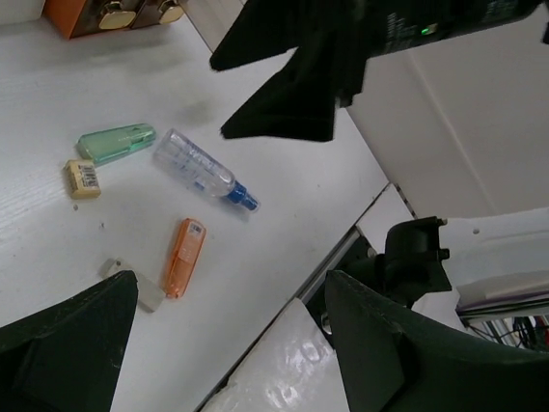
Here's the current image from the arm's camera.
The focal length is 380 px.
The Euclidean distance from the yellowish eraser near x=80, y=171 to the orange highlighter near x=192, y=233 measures 11.8 centimeters.
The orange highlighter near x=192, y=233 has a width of 2.5 centimeters.
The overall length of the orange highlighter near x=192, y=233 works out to 8.3 centimeters.
